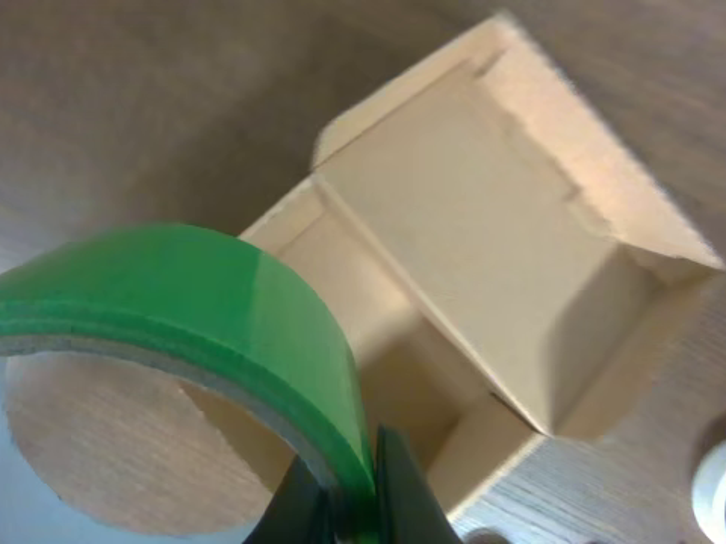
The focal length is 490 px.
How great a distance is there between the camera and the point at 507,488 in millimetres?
363

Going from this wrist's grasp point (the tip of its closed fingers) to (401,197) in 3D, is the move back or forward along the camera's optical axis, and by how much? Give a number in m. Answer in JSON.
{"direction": "forward", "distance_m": 0.181}

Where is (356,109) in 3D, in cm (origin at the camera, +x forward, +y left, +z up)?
(26.0, 0.4, 8.6)

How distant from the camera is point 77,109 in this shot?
368mm

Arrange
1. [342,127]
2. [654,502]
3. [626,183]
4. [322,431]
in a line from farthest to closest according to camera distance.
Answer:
[654,502] → [626,183] → [342,127] → [322,431]

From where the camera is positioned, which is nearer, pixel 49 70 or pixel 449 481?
pixel 449 481

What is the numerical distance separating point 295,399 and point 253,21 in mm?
370

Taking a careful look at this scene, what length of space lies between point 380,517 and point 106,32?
0.419m

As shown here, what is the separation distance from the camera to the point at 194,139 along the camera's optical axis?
367 mm

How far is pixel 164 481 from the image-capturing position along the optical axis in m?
0.365

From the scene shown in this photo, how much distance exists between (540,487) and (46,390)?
0.378 metres

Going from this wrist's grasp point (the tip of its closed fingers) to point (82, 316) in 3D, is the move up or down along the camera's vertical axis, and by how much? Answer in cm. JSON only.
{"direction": "up", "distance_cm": 2.9}

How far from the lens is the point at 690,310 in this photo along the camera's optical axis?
0.279 m

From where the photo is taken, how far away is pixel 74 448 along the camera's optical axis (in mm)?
366

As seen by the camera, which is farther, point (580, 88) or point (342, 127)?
point (580, 88)

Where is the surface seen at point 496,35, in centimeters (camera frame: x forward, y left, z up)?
(29.2, -8.0, 14.1)

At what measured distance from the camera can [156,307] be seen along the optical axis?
6.8 centimetres

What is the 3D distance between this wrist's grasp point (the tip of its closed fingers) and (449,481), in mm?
240

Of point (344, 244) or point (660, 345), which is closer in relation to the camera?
point (660, 345)

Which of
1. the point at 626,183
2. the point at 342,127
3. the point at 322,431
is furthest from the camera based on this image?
the point at 626,183

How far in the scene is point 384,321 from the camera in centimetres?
36.5

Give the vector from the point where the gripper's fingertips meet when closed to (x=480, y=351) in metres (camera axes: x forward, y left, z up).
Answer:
(0.174, -0.065, -0.009)

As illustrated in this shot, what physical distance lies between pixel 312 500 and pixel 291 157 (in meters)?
0.325

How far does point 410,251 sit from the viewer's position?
270 millimetres

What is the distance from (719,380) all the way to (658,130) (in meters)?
0.190

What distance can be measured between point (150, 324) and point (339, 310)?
0.301m

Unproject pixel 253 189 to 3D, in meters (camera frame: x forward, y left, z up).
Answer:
(0.367, 0.082, 0.062)
